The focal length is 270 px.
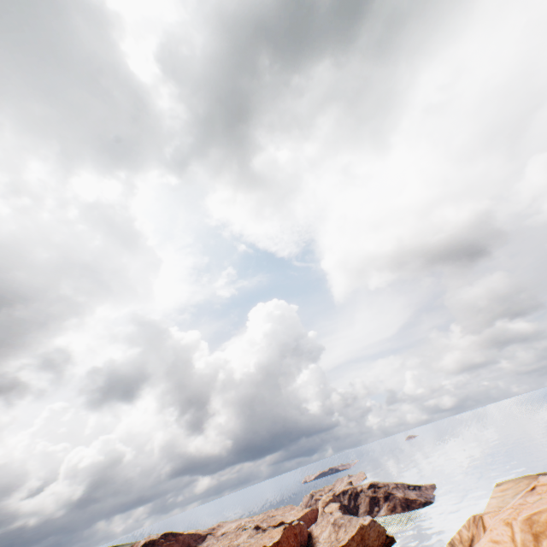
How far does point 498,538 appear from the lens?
773cm

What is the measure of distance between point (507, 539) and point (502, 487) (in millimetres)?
6970

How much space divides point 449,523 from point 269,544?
50.8 meters

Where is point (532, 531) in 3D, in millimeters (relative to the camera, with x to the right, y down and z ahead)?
(6865, 6842, 7262)

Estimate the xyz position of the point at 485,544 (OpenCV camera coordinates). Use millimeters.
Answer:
(6130, 7839, 7926)

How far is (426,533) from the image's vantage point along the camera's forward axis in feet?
247

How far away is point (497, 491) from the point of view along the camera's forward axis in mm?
12531

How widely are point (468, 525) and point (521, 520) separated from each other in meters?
3.71

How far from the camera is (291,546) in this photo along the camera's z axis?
76.1 metres

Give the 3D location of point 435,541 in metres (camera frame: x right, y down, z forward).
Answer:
(41.34, 68.39, 69.81)

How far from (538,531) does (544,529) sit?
0.45ft

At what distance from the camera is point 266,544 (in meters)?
70.9

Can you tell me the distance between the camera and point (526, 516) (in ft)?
25.1

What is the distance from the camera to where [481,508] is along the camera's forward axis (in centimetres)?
7888

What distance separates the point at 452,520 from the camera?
255 ft

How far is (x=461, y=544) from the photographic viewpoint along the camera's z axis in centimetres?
1045
